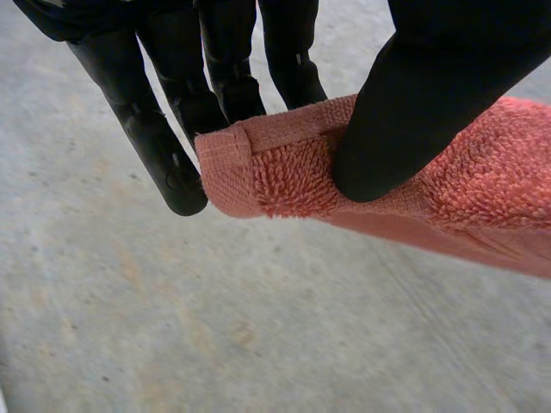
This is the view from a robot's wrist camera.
**Question:** Depth reading at point x=480, y=323? Measure in cm. Number only.
**Answer:** 50.0

**Question:** What distance separates point x=178, y=395 from the camera? Measure in cm. Number only.
**Answer:** 47.0

**Question:** Point x=206, y=379 is how far from the camera? Measure in cm. Number only.
**Answer:** 47.7

**Question:** Point x=56, y=148 vs point x=533, y=347: how much deeper into the scene is the first? Measure in cm. Number only.
**Answer:** 13.9

**Question:** please estimate depth for point x=15, y=393
Measure in cm. Number only.
**Answer:** 47.5

